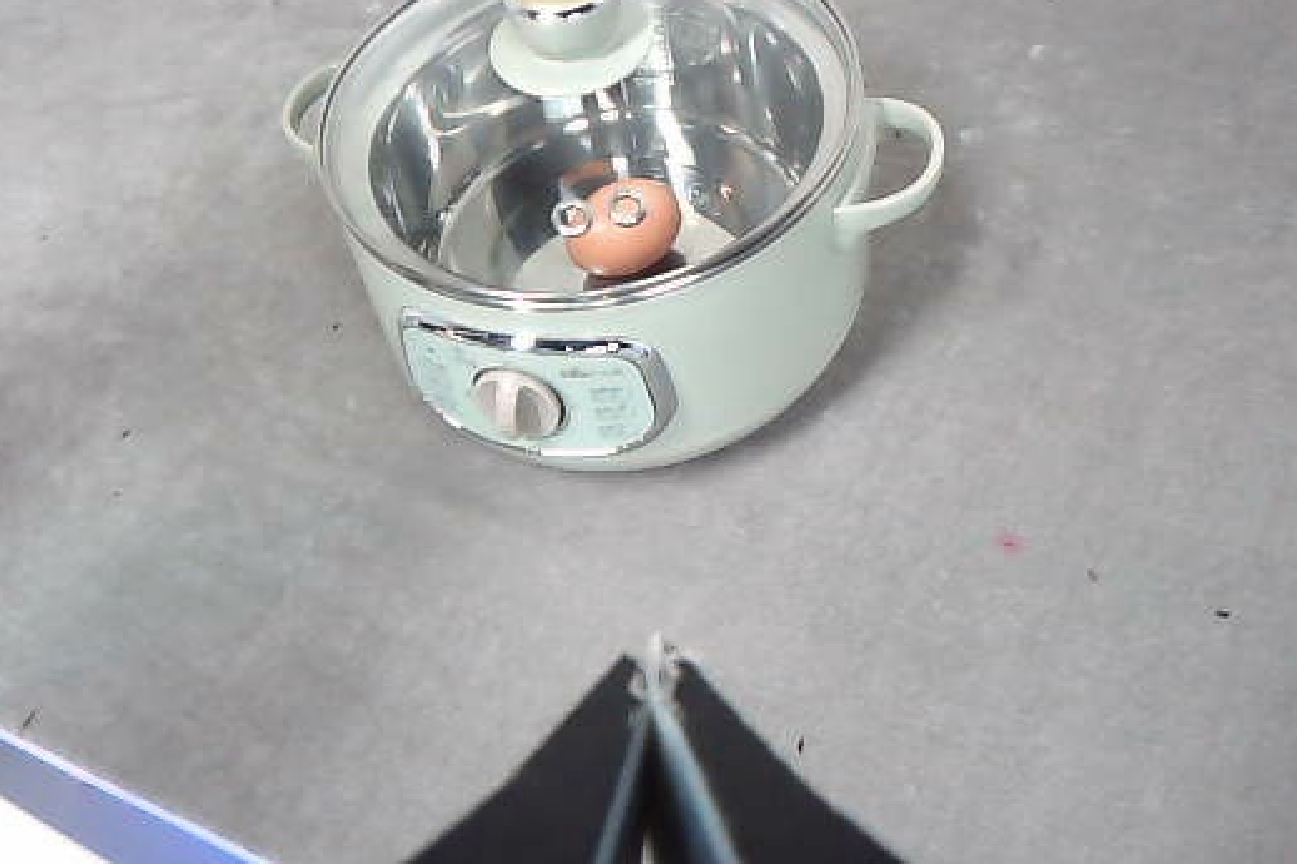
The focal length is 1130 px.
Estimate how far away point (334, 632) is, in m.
0.517
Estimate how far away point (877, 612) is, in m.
0.491
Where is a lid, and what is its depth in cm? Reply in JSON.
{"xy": [584, 121], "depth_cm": 56.8}
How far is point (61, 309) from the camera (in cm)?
64.8
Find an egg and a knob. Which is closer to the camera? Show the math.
Egg: pixel (634, 216), depth ≈ 53.1 cm
Knob: pixel (519, 401), depth ≈ 46.7 cm
Compare the depths: 46.7 < 53.1
Closer to the camera: knob
